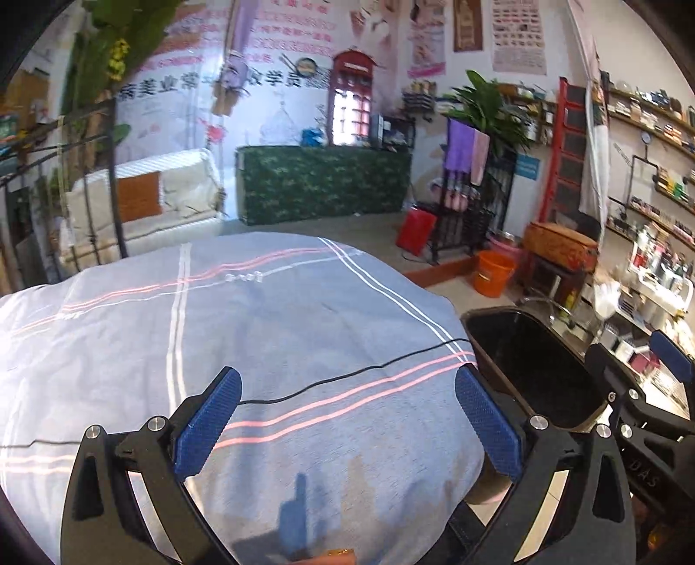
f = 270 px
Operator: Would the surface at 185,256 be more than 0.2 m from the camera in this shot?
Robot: yes
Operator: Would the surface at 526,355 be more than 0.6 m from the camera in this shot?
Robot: no
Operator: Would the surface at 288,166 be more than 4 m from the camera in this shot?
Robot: no
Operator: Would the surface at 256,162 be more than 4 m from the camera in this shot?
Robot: no
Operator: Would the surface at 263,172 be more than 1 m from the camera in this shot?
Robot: yes
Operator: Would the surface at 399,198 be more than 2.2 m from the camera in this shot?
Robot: yes
